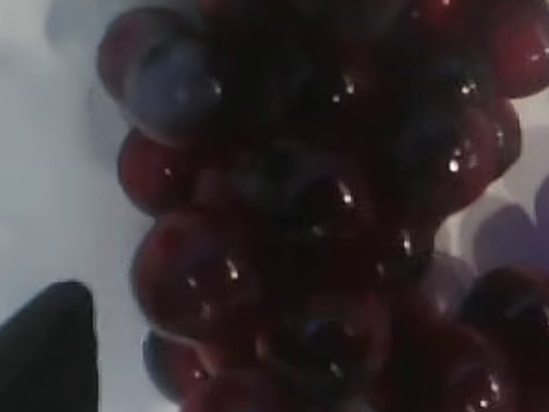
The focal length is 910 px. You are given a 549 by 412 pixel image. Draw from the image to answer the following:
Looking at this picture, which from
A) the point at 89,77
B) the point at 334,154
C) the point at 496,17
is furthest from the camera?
the point at 89,77

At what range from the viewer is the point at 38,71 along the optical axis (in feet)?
0.537

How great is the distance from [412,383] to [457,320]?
0.015 meters

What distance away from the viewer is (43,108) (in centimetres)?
16.4

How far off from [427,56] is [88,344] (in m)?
0.063

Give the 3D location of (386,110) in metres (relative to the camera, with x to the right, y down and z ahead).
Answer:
(0.016, -0.014, 0.131)

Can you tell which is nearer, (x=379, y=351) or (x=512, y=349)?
(x=379, y=351)

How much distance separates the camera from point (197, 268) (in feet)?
0.402

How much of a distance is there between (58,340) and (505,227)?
4.59 inches

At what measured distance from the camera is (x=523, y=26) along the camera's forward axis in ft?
0.477

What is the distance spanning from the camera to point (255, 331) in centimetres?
12.5

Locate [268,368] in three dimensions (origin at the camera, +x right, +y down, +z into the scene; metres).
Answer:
(-0.001, 0.021, 0.125)

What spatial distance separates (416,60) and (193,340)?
0.169 ft

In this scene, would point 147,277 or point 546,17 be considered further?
point 546,17

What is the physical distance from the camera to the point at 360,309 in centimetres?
12.3

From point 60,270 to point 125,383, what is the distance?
2.4 cm

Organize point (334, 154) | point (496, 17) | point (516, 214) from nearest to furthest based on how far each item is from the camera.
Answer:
point (334, 154), point (496, 17), point (516, 214)

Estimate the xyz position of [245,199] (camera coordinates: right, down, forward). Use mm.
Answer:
(-4, -1, 125)

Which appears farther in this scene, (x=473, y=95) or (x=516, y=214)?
(x=516, y=214)

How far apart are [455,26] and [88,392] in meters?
0.076

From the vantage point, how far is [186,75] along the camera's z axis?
133 mm

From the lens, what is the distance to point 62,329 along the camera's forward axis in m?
0.107

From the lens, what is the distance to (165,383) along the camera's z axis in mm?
154
